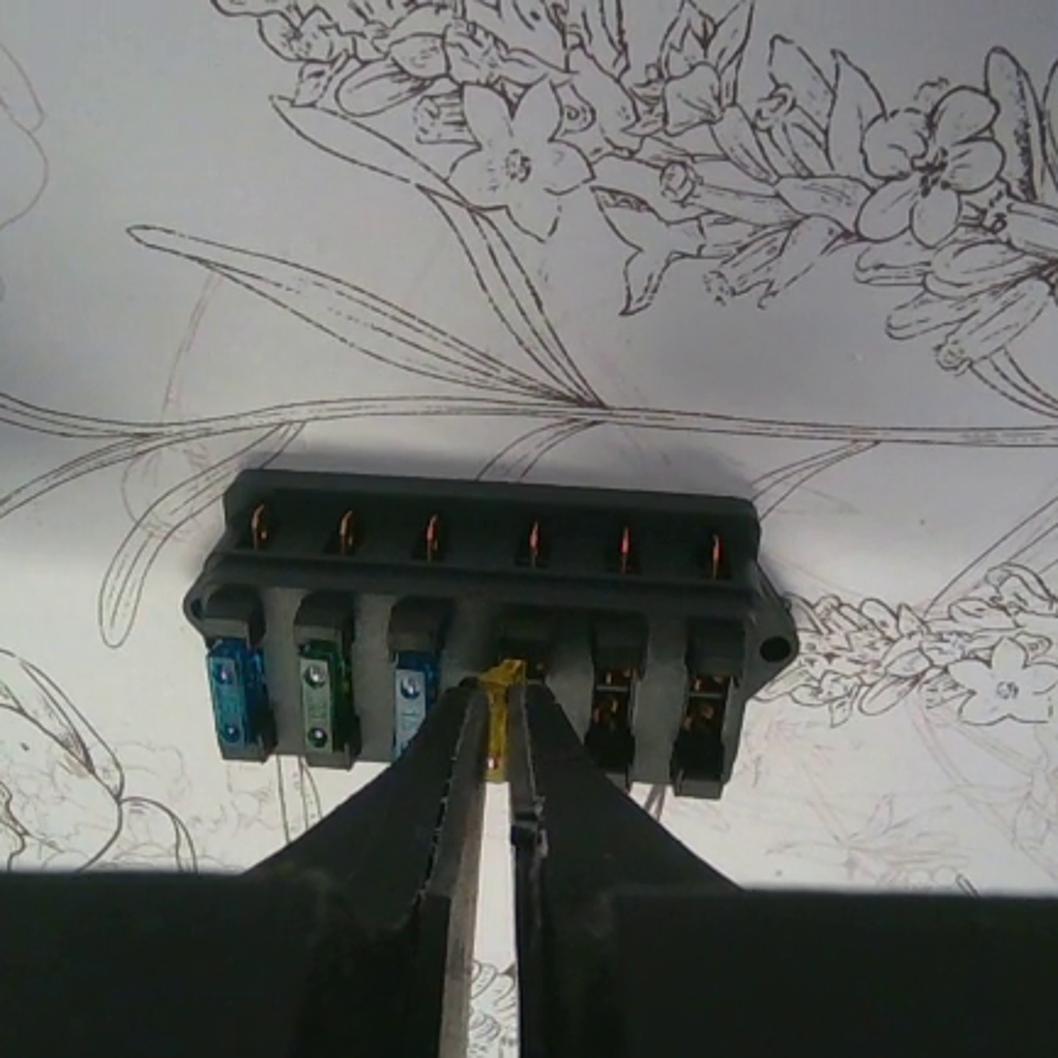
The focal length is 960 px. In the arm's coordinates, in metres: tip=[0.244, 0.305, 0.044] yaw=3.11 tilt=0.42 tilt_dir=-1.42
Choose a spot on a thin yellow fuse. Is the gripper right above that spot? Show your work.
Thin yellow fuse: at (494, 682)
Going straight down, the gripper lands at: (477, 669)
Error right in the image ~ 0.004 m
Error up in the image ~ 0.004 m
Image right, in the arm's axes = (cos(yaw), sin(yaw)) = (cos(3.11), sin(3.11)) = (-1.000, 0.032)
Image up, in the arm's axes = (-sin(yaw), cos(yaw)) = (-0.032, -1.000)
Move = error right * image right + error up * image up = 0.004 * (-1.000, 0.032) + 0.004 * (-0.032, -1.000) = (-0.004, -0.004) m
Target = tip + move = (0.244, 0.305) + (-0.004, -0.004) = (0.240, 0.301) m
Length of the move = sqrt((-0.004)**2 + (-0.004)**2) = 0.006 m
Lined up (within 0.02 m)? 0.006 < 0.02, so yes
